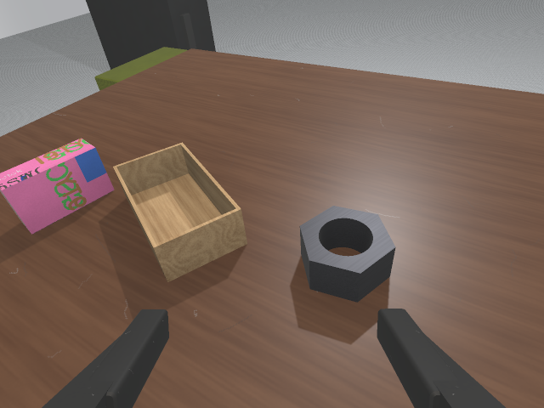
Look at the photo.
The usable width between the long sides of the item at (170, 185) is 4.1 cm.
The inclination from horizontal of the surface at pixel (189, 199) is 0 deg.
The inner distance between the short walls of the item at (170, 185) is 8.0 cm.
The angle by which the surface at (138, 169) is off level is 90 deg.
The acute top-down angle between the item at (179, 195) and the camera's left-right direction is 59 deg.
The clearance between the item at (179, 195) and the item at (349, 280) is 3.0 cm.
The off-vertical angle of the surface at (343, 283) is 0 deg.
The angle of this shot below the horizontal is 39 deg.
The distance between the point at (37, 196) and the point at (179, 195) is 8.0 cm.
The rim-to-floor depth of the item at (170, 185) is 2.3 cm.
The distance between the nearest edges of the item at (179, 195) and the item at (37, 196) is 1.4 cm.
